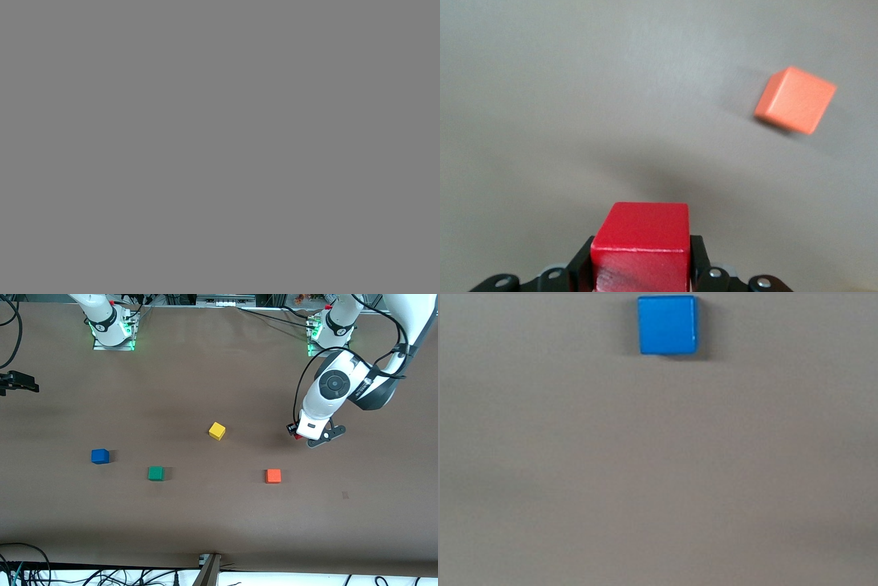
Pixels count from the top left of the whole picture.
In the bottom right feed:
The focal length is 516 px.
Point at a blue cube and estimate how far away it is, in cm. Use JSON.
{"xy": [668, 323], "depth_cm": 45.5}
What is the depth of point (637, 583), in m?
0.611
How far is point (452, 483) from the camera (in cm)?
58.0
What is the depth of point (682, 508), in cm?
57.0
